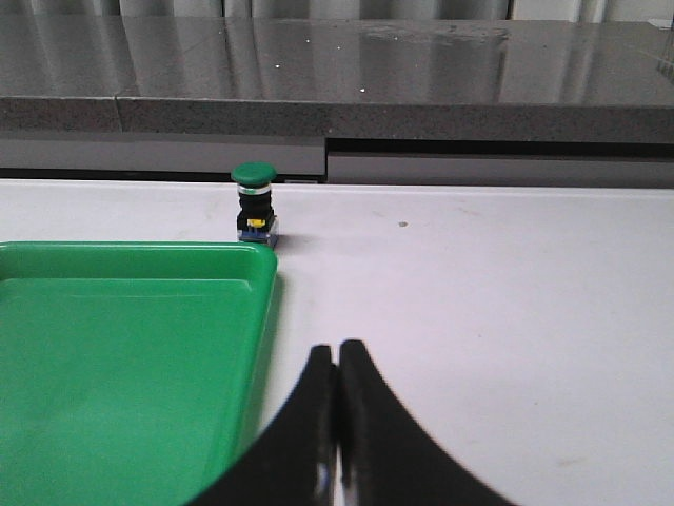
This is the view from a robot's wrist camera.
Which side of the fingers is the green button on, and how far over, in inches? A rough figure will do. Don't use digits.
Left: three inches.
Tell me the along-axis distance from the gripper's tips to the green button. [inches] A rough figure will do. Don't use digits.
Thirteen inches.
